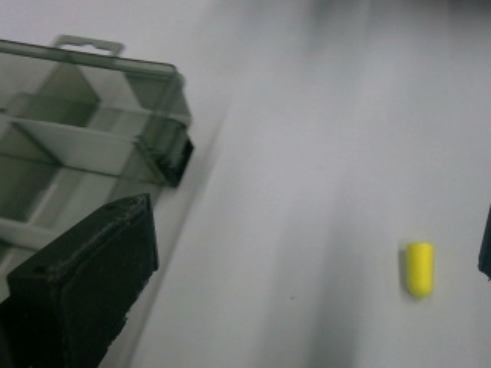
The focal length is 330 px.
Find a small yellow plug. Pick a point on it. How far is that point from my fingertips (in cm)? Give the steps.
Where the fingertips would meet: at (316, 206), depth ≈ 11.4 cm
Small yellow plug: at (419, 269), depth ≈ 15.7 cm
Ahead = object depth − fingertip depth = 15.7 − 11.4 = 4.3 cm
Right of the fingertips ≈ 5.2 cm
Down from the fingertips ≈ 3.3 cm
Distance = √(ahead² + right² + down²) = √(4.3² + 5.2² + 3.3²) = 7.5 cm
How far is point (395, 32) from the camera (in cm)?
25.4
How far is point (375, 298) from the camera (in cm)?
16.1
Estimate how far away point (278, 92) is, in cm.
22.4
